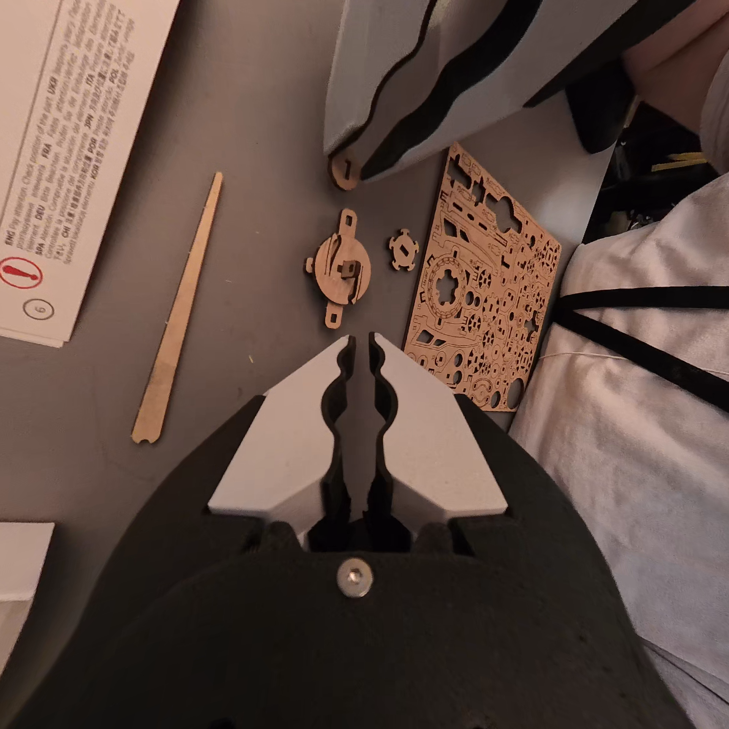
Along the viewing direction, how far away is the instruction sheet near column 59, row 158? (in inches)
3.3in.

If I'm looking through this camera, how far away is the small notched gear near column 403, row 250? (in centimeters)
About 17.9cm.

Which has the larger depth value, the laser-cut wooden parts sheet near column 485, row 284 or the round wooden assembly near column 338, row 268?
The laser-cut wooden parts sheet, it's more distant.

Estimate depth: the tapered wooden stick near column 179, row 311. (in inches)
Somewhere near 4.5in.

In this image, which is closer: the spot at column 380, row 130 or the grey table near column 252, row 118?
The grey table near column 252, row 118, it seems.

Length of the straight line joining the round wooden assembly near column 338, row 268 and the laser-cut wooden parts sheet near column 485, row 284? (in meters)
Best guess: 0.138m.

